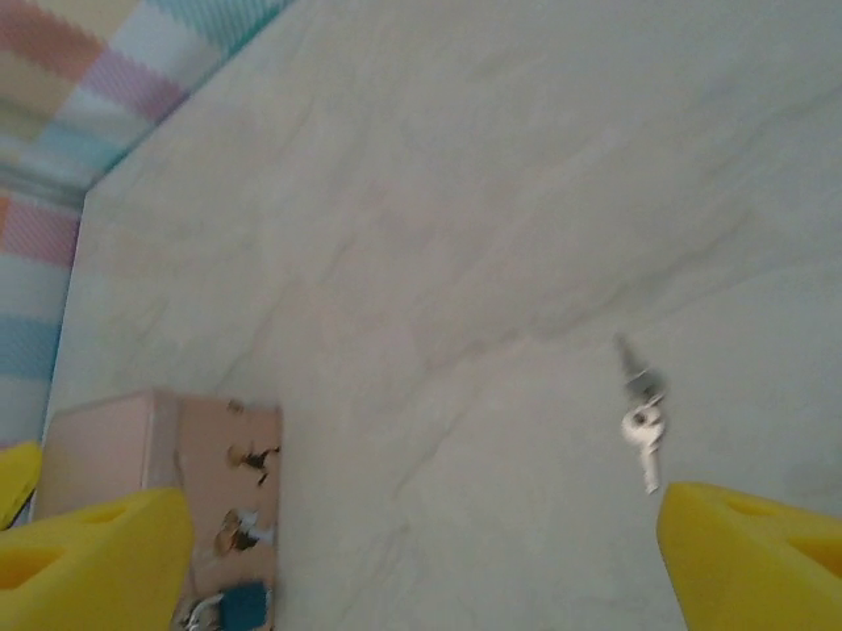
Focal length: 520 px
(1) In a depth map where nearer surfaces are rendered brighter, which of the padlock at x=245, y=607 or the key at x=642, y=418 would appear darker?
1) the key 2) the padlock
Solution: 2
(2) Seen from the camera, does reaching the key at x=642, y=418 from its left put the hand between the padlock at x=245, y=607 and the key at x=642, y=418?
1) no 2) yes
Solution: 2
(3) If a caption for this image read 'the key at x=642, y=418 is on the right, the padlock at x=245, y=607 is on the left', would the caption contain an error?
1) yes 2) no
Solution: 2
